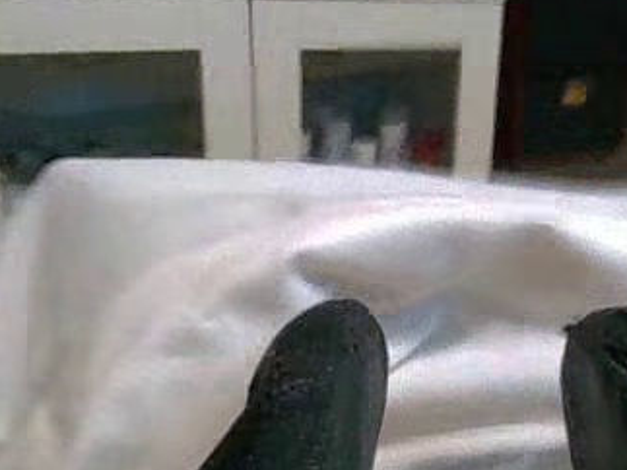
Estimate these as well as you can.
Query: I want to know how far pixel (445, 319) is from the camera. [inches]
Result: 5.1
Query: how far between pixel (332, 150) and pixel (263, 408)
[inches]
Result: 41.1
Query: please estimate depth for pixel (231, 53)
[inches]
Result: 38.9
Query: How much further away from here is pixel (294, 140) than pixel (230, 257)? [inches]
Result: 35.8
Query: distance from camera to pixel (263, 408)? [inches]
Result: 2.9
